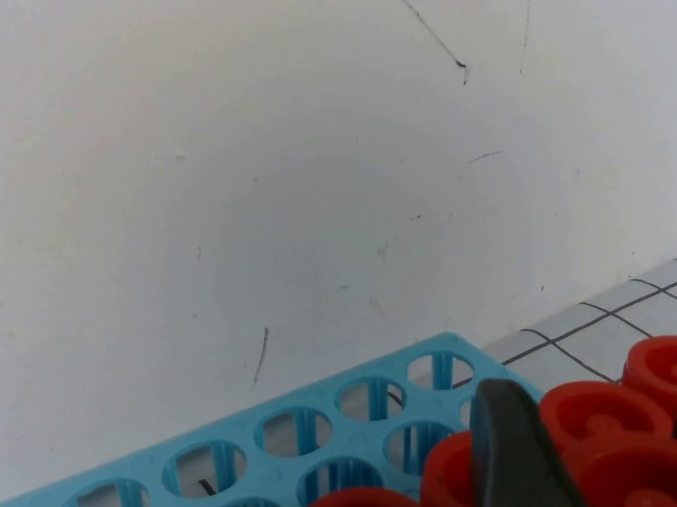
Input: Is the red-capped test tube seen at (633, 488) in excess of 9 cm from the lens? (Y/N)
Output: Y
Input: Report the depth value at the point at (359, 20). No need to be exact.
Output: 25 cm
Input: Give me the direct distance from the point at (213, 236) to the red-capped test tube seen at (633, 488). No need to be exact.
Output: 17 cm
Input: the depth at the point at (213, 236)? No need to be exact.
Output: 25 cm
